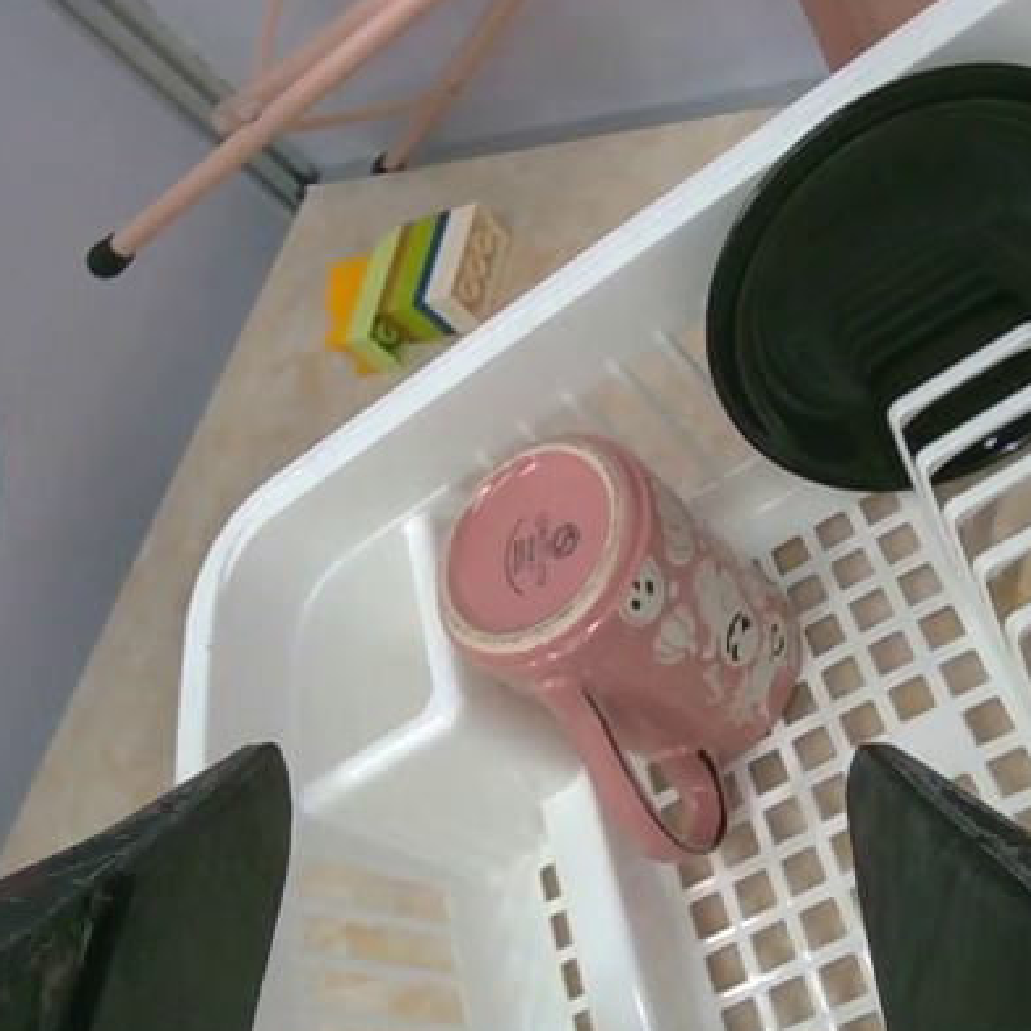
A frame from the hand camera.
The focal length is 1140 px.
- For a two-finger grasp, how wide is the pink cup?
[A] 0.037 m [B] 0.054 m [C] 0.081 m
- [C] 0.081 m
- Check the length of the pink cup.
[A] 0.135 m [B] 0.239 m
- [A] 0.135 m
- how far apart the black plate seen at <948, 221> and the pink cup seen at <609, 609>
[A] 0.040 m [B] 0.166 m [C] 0.336 m [D] 0.082 m
- [B] 0.166 m
